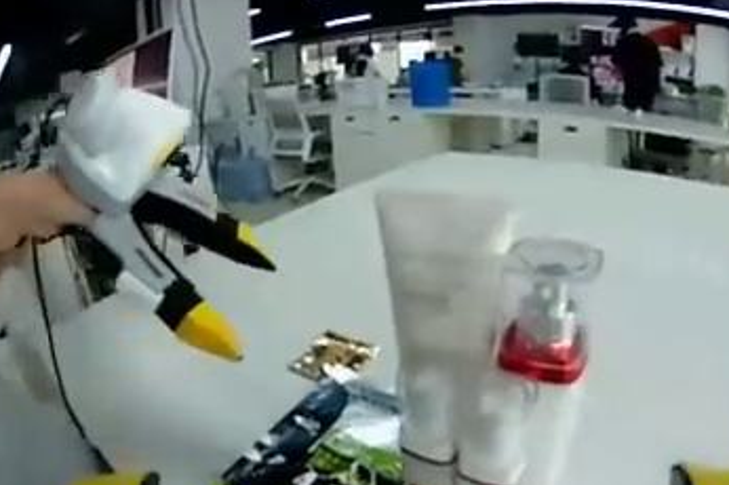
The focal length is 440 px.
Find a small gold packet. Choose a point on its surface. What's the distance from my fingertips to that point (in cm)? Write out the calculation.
Where the fingertips would meet: at (452, 457), depth: about 12.8 cm
Small gold packet: at (331, 351), depth: about 40.1 cm
Ahead = object depth - fingertip depth = 40.1 - 12.8 = 27.3 cm
Right of the fingertips: about -8.9 cm
Down from the fingertips: about 1.3 cm
Straight-line distance = sqrt(ahead^2 + right^2 + down^2) = sqrt(27.3^2 + (-8.9)^2 + 1.3^2) = 28.7 cm
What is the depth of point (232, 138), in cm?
352.8
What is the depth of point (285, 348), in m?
0.408
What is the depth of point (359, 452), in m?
0.285
